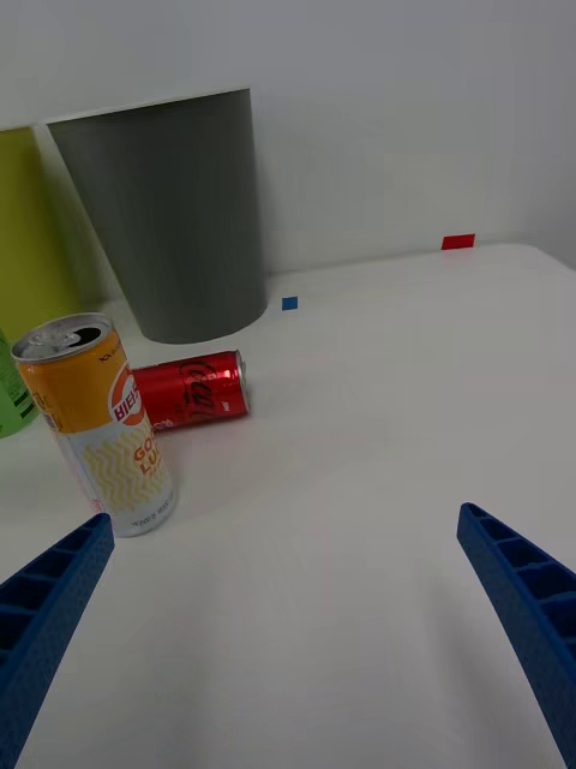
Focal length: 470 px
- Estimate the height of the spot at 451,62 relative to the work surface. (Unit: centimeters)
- 22.1 centimetres.
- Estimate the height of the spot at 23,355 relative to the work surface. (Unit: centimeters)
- 13.2 centimetres.
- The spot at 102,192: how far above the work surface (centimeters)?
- 16.5 centimetres.
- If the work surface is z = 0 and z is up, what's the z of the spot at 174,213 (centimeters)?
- 13.8 centimetres.
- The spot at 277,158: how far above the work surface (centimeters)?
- 14.9 centimetres.
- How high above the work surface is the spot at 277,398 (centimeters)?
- 0.0 centimetres.
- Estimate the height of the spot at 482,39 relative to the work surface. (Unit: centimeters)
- 23.7 centimetres.
